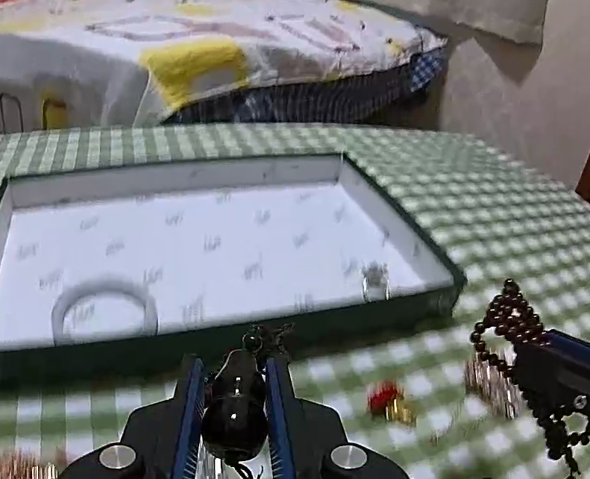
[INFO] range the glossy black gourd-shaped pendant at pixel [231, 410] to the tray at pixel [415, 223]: 28.7 cm
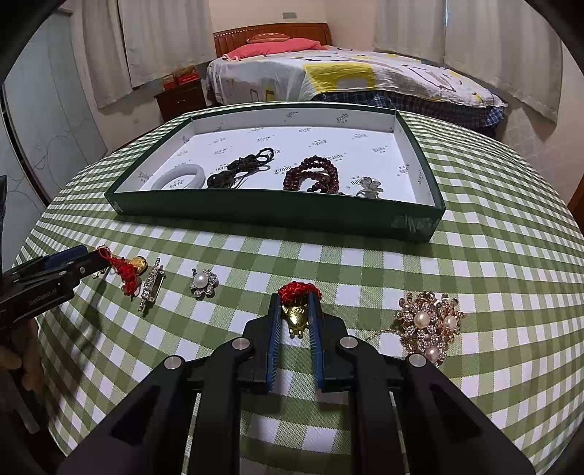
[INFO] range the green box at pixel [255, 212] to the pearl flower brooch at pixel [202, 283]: 6.4 cm
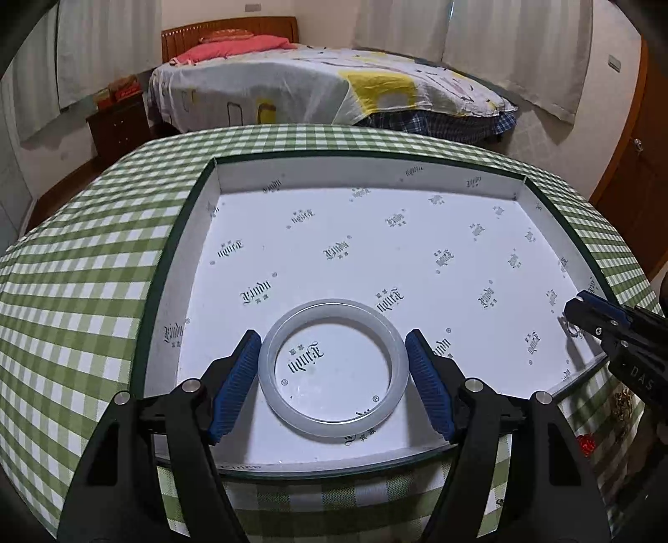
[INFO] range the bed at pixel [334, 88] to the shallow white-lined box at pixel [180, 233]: 38.8 cm
